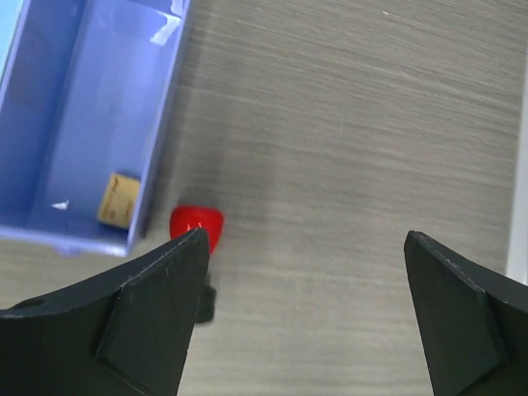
**Identify the one nearer the gripper fingertips: the tiny orange block @ (119, 200) or the violet-blue bin @ (88, 108).
A: the violet-blue bin
B: the tiny orange block**
B

